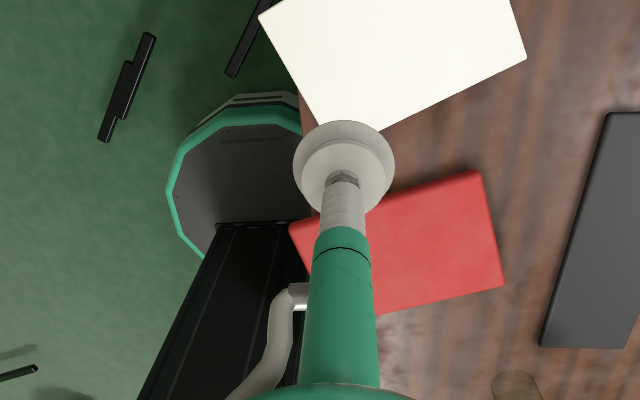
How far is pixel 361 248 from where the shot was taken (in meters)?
0.126

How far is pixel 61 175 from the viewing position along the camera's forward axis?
1.470 metres

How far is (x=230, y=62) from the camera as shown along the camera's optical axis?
115.0 centimetres

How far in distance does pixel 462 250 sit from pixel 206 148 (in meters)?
0.755

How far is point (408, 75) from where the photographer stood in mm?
486

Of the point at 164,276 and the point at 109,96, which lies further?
the point at 164,276

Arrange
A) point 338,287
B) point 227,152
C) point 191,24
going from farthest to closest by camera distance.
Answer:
point 191,24
point 227,152
point 338,287

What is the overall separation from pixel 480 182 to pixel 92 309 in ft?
5.741

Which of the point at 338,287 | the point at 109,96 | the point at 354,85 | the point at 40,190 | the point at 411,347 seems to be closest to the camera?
the point at 338,287

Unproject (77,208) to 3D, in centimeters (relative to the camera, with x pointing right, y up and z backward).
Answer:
(-86.4, -3.0, -153.2)

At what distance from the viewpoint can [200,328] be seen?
34.81 inches

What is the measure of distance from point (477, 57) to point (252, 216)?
0.850 m

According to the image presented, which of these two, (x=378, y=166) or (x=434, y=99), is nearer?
(x=378, y=166)

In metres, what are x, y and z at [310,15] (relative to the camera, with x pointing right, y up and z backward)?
(-0.010, 0.198, -0.460)

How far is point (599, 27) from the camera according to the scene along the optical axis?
45.6 cm

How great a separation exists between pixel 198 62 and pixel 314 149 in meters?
1.199

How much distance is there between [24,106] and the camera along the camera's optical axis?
4.443 feet

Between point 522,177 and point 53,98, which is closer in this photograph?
point 522,177

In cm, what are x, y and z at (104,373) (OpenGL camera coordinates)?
(-98.7, -79.4, -196.9)

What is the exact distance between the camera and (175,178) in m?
1.168

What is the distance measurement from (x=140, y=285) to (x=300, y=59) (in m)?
1.477

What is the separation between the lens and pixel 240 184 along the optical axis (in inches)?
45.87

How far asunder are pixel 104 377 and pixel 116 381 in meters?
0.056
